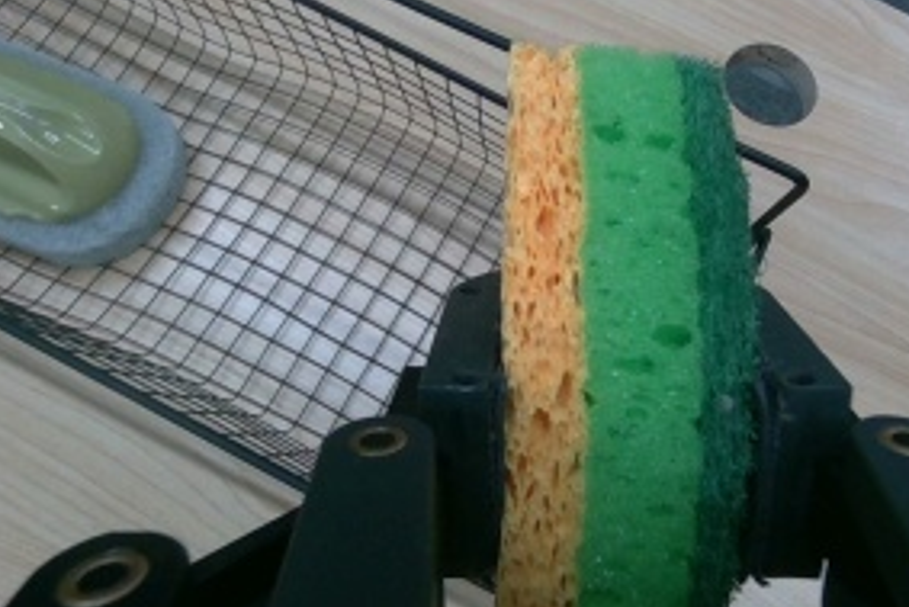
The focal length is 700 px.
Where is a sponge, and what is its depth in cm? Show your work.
Location: (627, 271)
Edge pixels: (505, 354), (752, 360)
Apparent span = √((752 - 505)² + (360 - 354)²) = 247 px
Physical span ≈ 2.7 cm
Distance = focal length × physical span / apparent span = 700 × 2.7 / 247 = 7.7 cm
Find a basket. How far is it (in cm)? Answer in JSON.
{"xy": [255, 322], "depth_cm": 28.8}
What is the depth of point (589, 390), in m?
0.073
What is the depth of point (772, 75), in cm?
36.5
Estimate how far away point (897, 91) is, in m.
0.363
